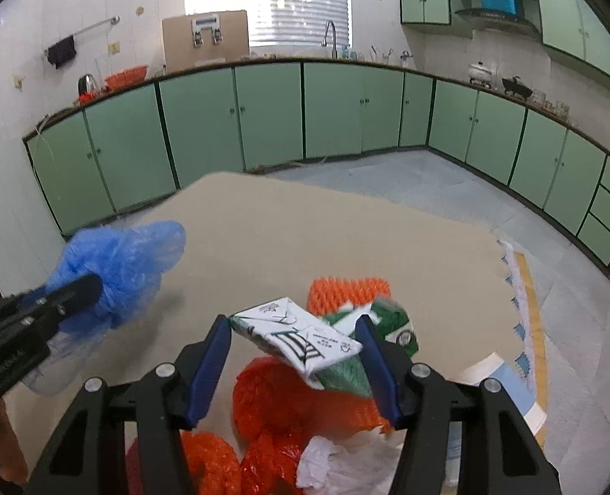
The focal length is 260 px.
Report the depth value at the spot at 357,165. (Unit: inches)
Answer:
70.1 in.
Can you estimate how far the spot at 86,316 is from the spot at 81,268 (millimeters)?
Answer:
Looks like 31 mm.
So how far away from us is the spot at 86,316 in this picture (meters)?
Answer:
The camera is 0.113 m from the spot at 86,316.
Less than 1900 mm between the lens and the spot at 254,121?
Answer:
yes
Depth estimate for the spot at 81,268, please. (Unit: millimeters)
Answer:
Roughly 117 mm from the viewpoint.
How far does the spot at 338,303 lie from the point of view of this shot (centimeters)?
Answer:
20.4 cm.
